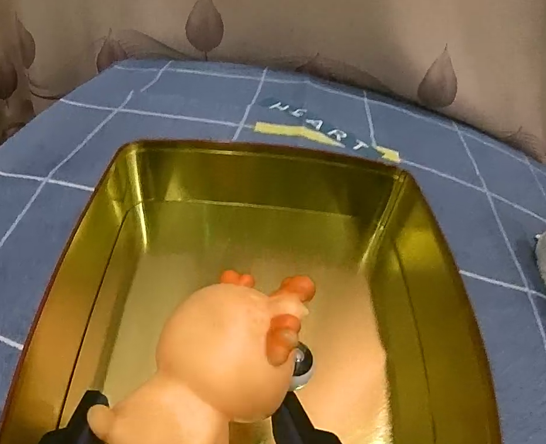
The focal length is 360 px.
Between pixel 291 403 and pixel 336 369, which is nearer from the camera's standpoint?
pixel 291 403

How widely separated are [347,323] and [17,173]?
261 mm

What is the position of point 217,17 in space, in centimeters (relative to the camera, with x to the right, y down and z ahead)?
(-5.2, -26.0, 39.8)

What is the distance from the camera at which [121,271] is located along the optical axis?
0.596 ft

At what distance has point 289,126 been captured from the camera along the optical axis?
0.333 metres

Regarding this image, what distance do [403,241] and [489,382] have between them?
0.108 meters

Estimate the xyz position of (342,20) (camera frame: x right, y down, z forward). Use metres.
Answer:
(0.093, -0.238, 0.372)

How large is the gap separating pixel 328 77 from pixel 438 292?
1.125ft

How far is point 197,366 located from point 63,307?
0.240 feet

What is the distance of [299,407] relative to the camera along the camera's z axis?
0.316 ft

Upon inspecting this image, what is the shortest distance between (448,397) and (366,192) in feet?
0.429

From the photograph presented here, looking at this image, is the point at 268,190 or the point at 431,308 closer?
the point at 431,308

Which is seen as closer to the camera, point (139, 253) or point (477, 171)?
point (139, 253)

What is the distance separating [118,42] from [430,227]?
465 mm

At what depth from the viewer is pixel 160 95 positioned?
361 mm

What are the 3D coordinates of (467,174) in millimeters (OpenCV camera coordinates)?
(203, -58, 335)

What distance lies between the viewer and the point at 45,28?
0.374 m

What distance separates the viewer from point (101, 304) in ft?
0.535

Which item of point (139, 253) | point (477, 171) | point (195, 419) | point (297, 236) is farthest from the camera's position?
point (477, 171)

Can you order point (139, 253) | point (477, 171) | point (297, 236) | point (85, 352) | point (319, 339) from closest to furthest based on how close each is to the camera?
point (85, 352), point (319, 339), point (139, 253), point (297, 236), point (477, 171)

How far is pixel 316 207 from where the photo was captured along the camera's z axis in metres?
0.238

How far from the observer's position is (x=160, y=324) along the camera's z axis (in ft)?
0.535

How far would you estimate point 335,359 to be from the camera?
16.5 cm
